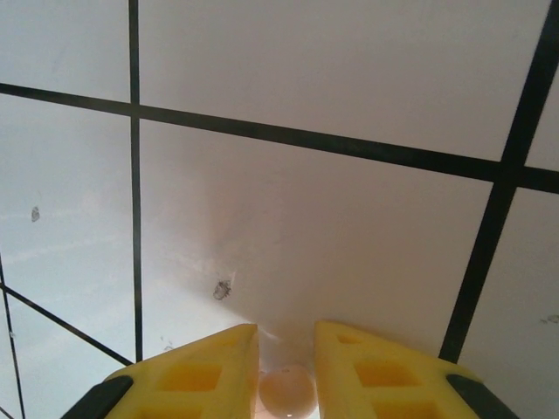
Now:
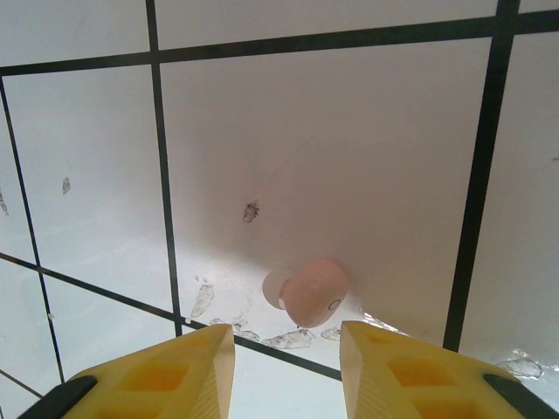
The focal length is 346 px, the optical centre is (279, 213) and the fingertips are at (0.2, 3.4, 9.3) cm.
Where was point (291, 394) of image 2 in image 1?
out of view
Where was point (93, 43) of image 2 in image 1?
[70, 79]
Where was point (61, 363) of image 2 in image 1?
[20, 382]
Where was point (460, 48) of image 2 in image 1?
[459, 185]
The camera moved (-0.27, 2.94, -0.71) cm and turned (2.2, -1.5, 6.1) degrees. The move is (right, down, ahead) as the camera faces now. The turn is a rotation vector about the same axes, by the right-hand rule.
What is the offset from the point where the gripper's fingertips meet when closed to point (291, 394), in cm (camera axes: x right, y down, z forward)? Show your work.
Same point in image 1: out of view, so can't triangulate
Depth ≈ 12.4 cm
Right of the camera = (x - centre x) * depth / focal length = (291 - 279) * 12.4 / 346 = 0.4 cm
Down from the camera = (y - centre y) * depth / focal length = (394 - 213) * 12.4 / 346 = 6.5 cm
Offset = (right, down, depth) - fingertips = (0.4, 6.5, 12.4) - (0.2, 3.4, 9.3) = (0.2, 3.1, 3.1) cm
Would closing now pinch that exact spot? no
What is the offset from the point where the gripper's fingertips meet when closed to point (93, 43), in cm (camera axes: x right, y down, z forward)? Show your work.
Same point in image 1: (70, 79)
Lens distortion: small
Without the rotation = (70, 79) rotated by (-2.2, 1.5, -6.1) degrees = (73, 118)
Parallax in y = 118 - 43 = 75 px
Pixels from centre = 118 - 213 = -95 px
Depth = (focal length * move down - pixels from centre * move ahead) / parallax = (346 * 2.94 - (-95) * (-0.71)) / 75 = (1017.24 - 67.45) / 75 = 949.79 / 75 = 12.7 cm
Right of the camera = (x - centre x) * depth / focal length = (93 - 279) * 12.7 / 346 = -6.8 cm
Down from the camera = (y - centre y) * depth / focal length = (43 - 213) * 12.7 / 346 = -6.2 cm
Offset = (right, down, depth) - fingertips = (-6.8, -6.2, 12.7) - (0.2, 3.4, 9.3) = (-7.0, -9.6, 3.4) cm
Would closing now pinch that exact spot? no
